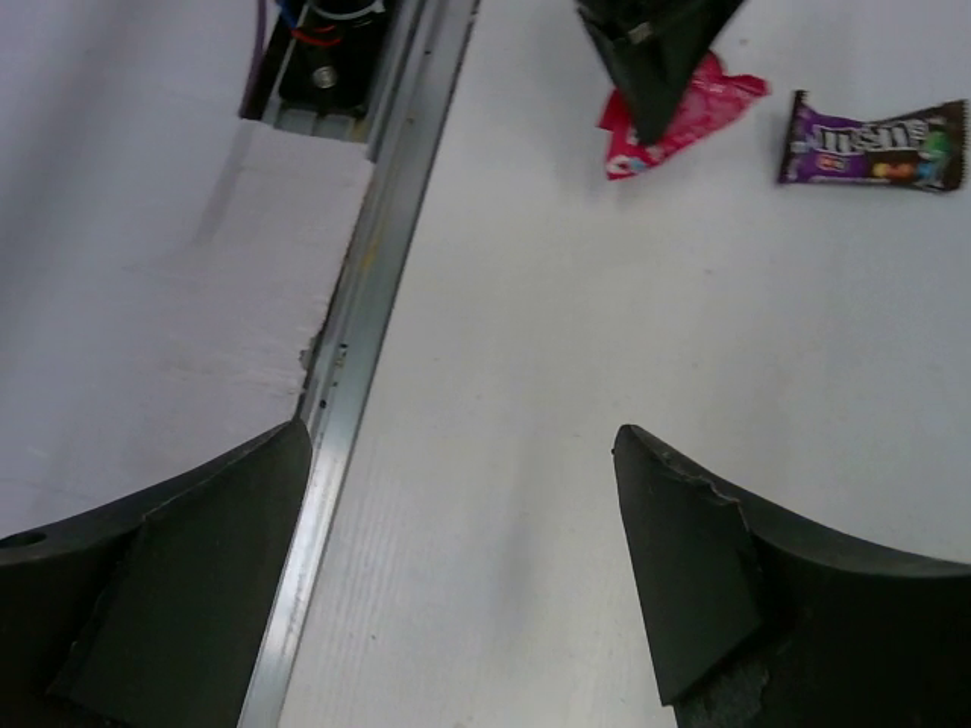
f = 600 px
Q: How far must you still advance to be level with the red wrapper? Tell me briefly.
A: Approximately 10.7 in.
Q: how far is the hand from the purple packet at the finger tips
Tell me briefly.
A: Something like 16.4 in.
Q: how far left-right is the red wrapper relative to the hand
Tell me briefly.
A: It's 5.7 in to the right.
